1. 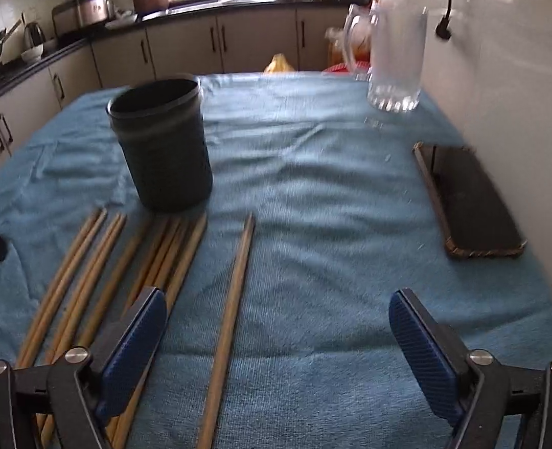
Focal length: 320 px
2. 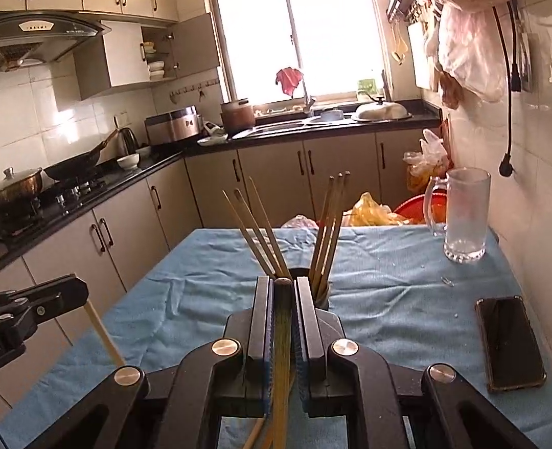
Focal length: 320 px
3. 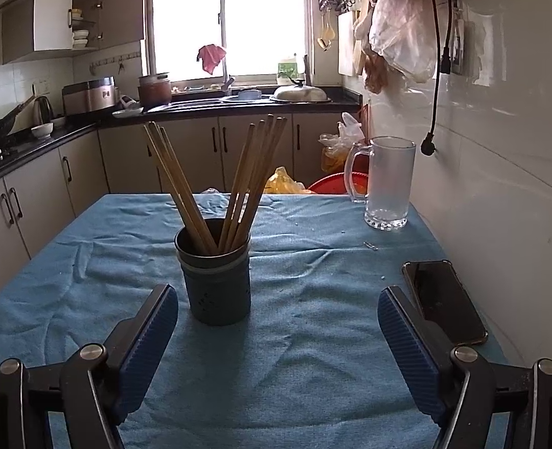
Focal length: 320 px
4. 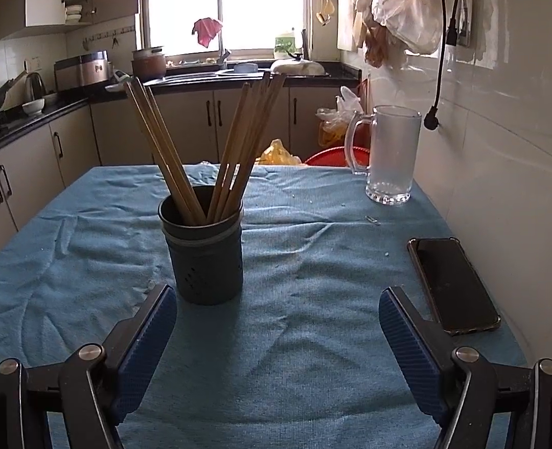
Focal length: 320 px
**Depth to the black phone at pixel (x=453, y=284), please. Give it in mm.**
324 millimetres.

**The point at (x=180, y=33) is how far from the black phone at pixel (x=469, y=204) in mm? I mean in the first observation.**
The distance is about 1498 millimetres.

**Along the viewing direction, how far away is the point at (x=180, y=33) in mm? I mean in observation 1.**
The depth is 1264 millimetres.

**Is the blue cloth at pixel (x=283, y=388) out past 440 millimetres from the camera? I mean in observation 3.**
Nope

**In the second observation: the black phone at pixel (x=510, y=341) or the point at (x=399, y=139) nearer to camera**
The black phone at pixel (x=510, y=341), by the look of it.

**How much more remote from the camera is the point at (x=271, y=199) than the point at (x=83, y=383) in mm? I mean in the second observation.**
Close to 1409 millimetres.

